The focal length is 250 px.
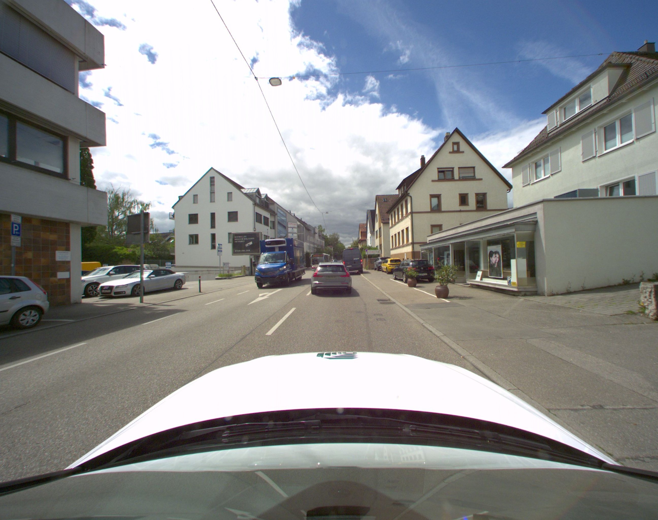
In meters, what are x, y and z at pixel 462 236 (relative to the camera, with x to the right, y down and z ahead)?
(6.26, -1.05, 11.99)

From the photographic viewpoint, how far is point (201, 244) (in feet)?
126

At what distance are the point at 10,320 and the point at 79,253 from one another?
574cm

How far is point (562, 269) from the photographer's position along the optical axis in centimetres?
795

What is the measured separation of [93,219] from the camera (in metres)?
10.8

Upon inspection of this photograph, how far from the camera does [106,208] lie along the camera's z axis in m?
11.4

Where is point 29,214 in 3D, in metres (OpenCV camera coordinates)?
(-11.15, -1.58, 9.02)

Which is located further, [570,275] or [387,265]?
[387,265]

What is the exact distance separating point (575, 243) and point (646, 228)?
7.46ft

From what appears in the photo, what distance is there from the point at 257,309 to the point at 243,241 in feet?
81.0

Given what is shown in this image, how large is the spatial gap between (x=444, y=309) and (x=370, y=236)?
50190mm

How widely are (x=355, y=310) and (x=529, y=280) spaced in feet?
20.2

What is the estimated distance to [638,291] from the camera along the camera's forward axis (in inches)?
211

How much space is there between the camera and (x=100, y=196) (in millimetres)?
11086

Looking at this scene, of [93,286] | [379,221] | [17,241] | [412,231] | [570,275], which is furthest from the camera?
[379,221]

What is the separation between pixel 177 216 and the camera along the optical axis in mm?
38938

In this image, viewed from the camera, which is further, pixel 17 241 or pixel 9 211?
pixel 17 241

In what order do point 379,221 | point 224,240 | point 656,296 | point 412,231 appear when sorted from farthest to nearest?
point 379,221
point 224,240
point 412,231
point 656,296

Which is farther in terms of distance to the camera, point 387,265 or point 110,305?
point 387,265

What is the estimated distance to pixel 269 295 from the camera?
447 inches

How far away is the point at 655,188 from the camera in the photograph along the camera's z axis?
31.8 feet

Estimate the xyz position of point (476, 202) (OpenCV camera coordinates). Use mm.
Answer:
(13412, -5189, 23128)

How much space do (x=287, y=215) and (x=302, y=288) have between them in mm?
37082
